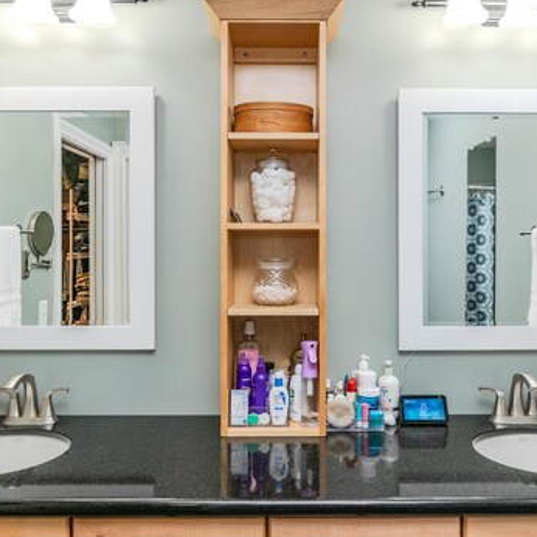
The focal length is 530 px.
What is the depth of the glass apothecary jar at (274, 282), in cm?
158.9
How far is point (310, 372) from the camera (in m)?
1.575
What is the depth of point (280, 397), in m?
1.541
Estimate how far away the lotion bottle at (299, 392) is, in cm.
158.6
